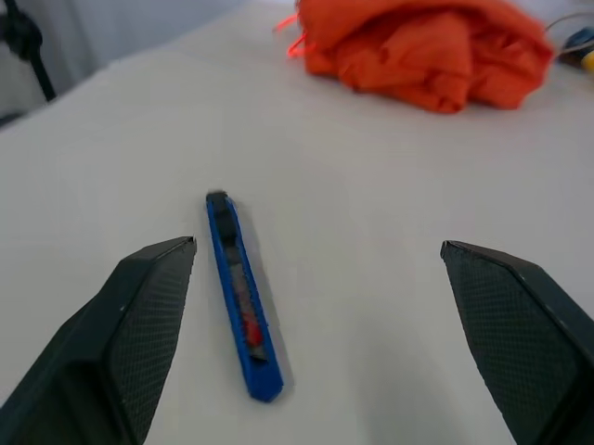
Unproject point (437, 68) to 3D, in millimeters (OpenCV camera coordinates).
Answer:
(121, -135, 313)

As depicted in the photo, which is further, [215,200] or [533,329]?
[215,200]

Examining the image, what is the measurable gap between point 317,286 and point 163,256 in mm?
97

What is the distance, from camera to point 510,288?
0.237ft

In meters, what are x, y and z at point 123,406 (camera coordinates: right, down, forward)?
(-0.029, 0.031, 0.061)

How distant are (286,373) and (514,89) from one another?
1.035 feet

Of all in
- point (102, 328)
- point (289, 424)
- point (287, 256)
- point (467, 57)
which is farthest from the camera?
point (467, 57)

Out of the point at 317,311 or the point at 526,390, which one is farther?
the point at 317,311

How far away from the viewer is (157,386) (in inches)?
2.98

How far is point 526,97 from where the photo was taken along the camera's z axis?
0.350 meters

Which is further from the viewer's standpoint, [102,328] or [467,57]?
[467,57]

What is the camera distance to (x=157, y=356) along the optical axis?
7.5 centimetres

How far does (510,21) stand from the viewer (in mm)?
308

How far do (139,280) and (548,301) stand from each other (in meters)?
0.076

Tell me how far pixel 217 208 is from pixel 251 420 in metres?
0.107

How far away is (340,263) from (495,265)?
0.104 m

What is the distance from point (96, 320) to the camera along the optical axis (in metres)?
0.062

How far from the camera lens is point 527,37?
315mm

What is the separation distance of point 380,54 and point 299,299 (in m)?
0.269

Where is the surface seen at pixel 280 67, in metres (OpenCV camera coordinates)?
(-0.017, -0.163, 0.377)

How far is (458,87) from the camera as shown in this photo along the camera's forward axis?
31.5 cm

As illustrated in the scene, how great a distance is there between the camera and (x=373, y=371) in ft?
0.449

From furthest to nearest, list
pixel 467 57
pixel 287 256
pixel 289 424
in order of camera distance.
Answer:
pixel 467 57
pixel 287 256
pixel 289 424
